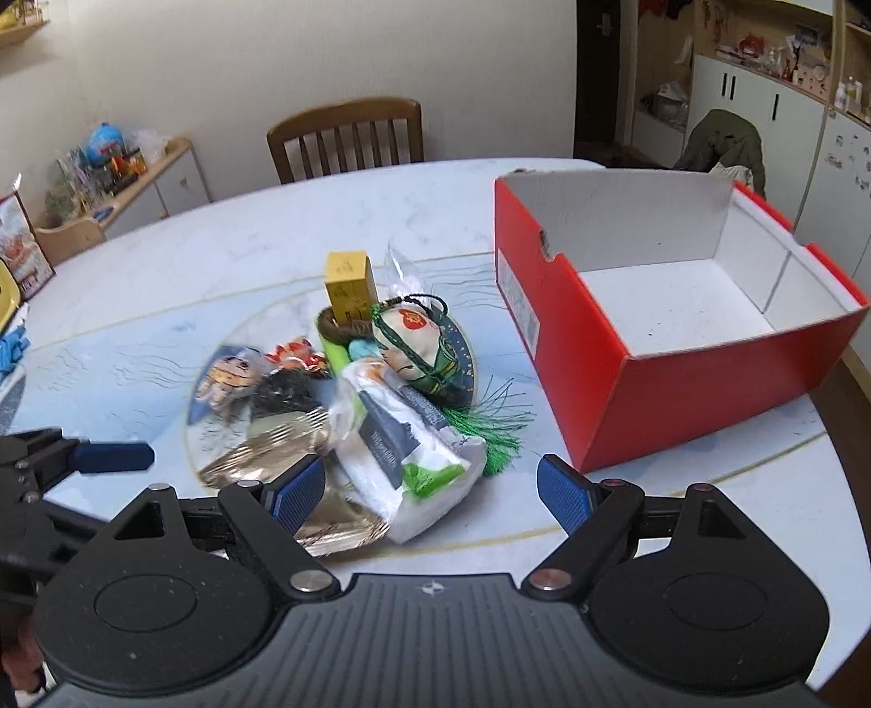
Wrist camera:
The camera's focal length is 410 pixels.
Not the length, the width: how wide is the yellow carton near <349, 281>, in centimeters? 3.5
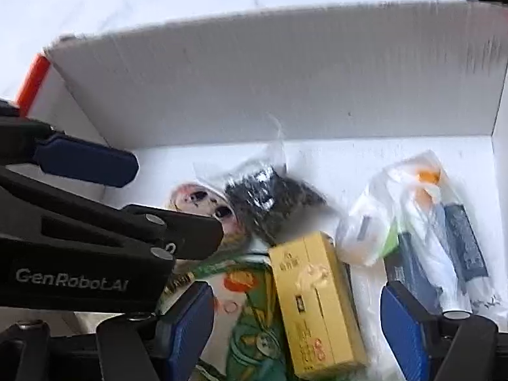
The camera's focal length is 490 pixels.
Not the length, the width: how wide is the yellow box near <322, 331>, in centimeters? 3.7
